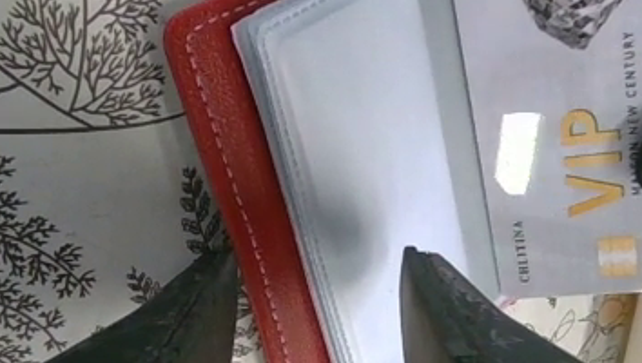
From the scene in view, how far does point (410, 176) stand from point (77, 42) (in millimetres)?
72

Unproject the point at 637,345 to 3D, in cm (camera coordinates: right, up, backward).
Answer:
(9.8, -5.1, -24.0)

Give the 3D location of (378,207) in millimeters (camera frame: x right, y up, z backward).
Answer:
(12, -5, -158)

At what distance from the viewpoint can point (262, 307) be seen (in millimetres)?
151

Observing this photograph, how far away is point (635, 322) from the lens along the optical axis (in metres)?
0.241

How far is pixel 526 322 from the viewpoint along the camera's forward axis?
216mm

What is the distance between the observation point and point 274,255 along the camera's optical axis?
0.148m

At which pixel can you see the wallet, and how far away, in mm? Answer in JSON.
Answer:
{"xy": [218, 146], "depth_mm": 136}

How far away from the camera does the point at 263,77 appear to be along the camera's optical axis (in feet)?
0.442

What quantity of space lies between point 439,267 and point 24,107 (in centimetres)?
7.1

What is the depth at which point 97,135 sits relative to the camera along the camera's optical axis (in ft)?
0.429

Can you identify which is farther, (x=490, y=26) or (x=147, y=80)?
(x=490, y=26)

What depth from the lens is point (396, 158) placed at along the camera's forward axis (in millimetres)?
158

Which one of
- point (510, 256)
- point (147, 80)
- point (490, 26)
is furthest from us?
point (510, 256)

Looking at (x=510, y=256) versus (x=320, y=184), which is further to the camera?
(x=510, y=256)

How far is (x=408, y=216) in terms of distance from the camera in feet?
0.540

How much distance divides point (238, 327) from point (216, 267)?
33mm
